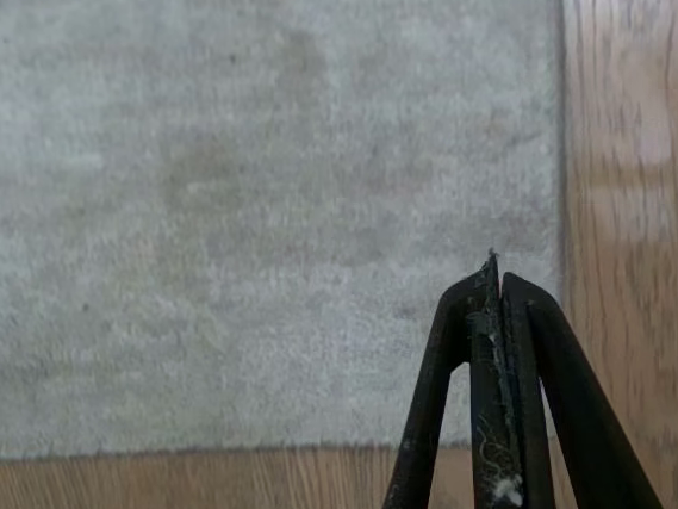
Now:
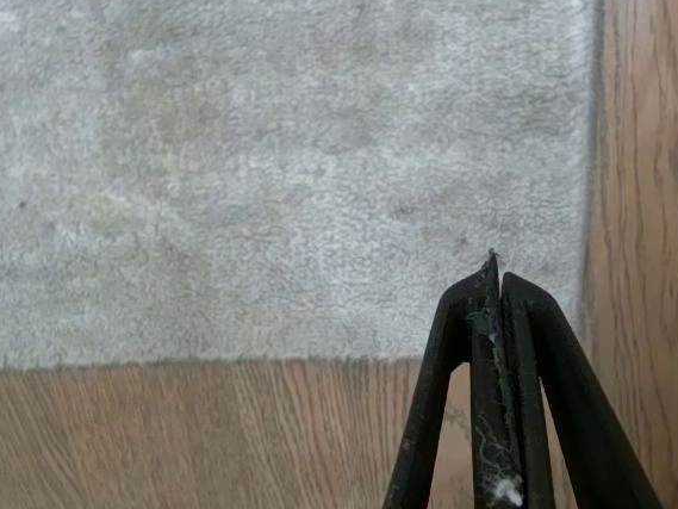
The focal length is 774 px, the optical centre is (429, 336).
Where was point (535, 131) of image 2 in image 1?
[514, 247]
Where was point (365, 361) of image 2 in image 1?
[370, 447]
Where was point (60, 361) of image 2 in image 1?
[99, 448]
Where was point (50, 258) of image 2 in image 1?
[103, 354]
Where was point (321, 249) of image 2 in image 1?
[335, 345]
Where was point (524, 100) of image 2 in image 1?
[505, 222]
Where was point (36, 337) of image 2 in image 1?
[81, 426]
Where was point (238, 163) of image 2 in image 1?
[270, 274]
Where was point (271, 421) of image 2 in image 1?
[283, 507]
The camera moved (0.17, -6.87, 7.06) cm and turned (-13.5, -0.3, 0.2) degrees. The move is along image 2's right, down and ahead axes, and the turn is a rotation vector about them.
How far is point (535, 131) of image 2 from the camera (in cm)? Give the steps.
Match in image 1: (514, 247)
Lens distortion: small
Corrected for the turn = (514, 247) rotated by (13.5, 0.3, -0.2) degrees = (522, 53)
Shift in y = 53 - 131 = -78 px
Pixels from centre = 53 - 336 = -283 px
Depth = (focal length * move down - pixels from centre * move ahead) / shift = (774 * (-6.87) - (-283) * 7.06) / (-78) = (-5317.38 - (-1997.98)) / (-78) = -3319.4 / (-78) = 42.6 cm
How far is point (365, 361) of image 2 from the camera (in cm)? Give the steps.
Match in image 1: (370, 447)
Lens distortion: small
Corrected for the turn = (370, 447) rotated by (13.5, 0.3, -0.2) degrees = (374, 264)
Shift in y = 264 - 361 = -97 px
Pixels from centre = 264 - 336 = -72 px
Depth = (focal length * move down - pixels from centre * move ahead) / shift = (774 * (-6.87) - (-72) * 7.06) / (-97) = (-5317.38 - (-508.32)) / (-97) = -4809.06 / (-97) = 49.6 cm
